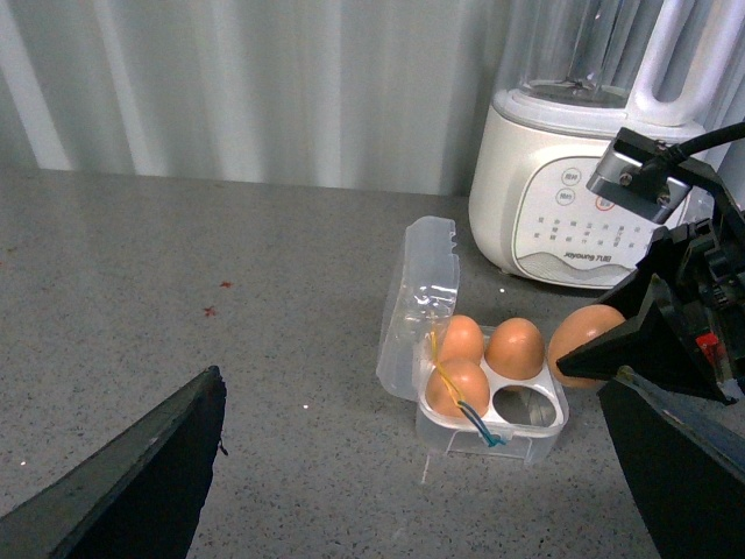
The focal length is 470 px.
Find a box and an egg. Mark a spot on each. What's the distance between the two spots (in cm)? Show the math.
Box: pixel (529, 410), depth ≈ 31.4 cm
Egg: pixel (516, 349), depth ≈ 32.2 cm
Offset in the image plane ≈ 4.1 cm
Depth offset = 32.2 - 31.4 = 0.8 cm
Total distance = √(offset in the image plane² + depth offset²) = √(4.1² + 0.8²) = 4.2 cm
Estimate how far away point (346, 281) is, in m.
0.493
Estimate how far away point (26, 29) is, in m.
0.627
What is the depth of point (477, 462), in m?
0.306
